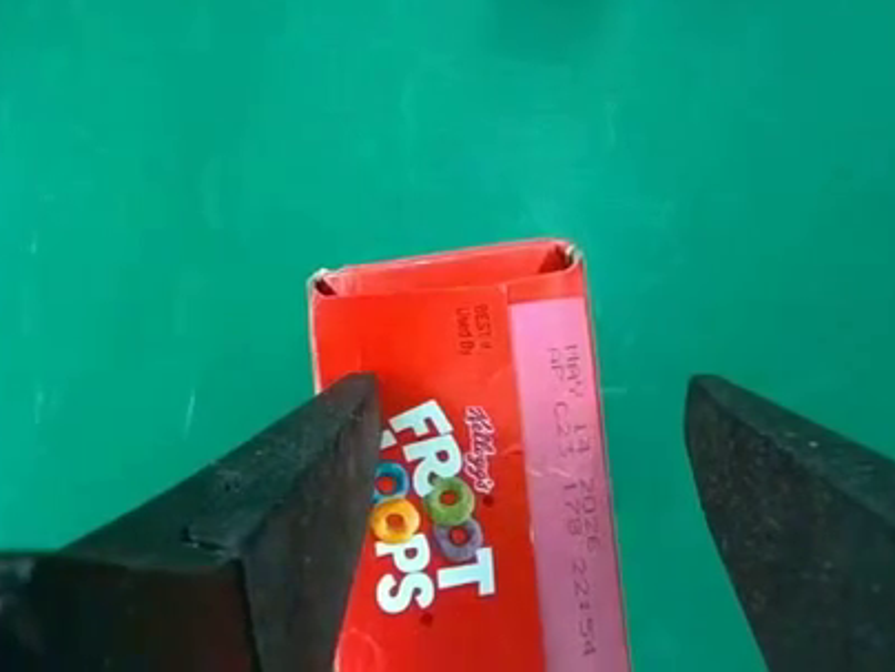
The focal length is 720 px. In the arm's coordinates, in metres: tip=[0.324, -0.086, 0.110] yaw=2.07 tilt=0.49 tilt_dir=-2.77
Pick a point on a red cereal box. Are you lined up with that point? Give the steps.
Red cereal box: pixel (486, 591)
Spot straight below the gripper: (535, 404)
Gap right in the image ≈ -0.008 m
Gap up in the image ≈ -0.027 m
Image right, in the arm's axes = (cos(yaw), sin(yaw)) = (cos(2.07), sin(2.07)) = (-0.479, 0.878)
Image up, in the arm's axes = (-sin(yaw), cos(yaw)) = (-0.878, -0.479)
Move = gap right × image right + gap up × image up = -0.008 × (-0.479, 0.878) + (-0.027) × (-0.878, -0.479) = (0.028, 0.006) m
New position = tip + move = (0.324, -0.086) + (0.028, 0.006) = (0.352, -0.080) m
Length of the move = √(0.028² + 0.006²) = 0.029 m
Lined up (within 0.02 m)? 0.029 ≥ 0.02, so no
